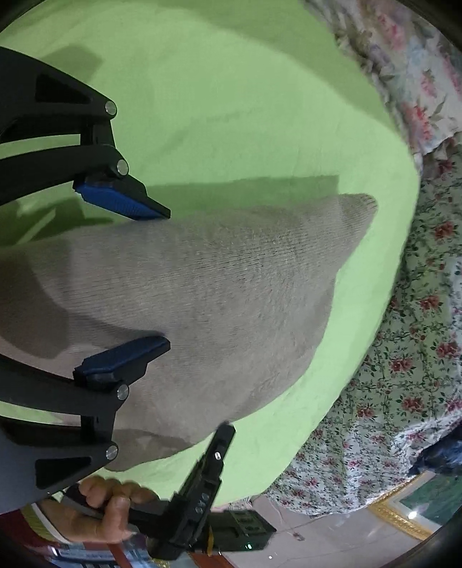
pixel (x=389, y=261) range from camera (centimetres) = 33.2
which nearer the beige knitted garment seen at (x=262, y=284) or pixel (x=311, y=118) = beige knitted garment seen at (x=262, y=284)
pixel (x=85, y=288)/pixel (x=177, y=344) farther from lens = pixel (x=177, y=344)
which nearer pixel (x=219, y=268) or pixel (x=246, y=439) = pixel (x=219, y=268)
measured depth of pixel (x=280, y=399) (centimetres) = 33.4
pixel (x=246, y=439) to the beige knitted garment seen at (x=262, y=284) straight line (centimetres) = 37.8
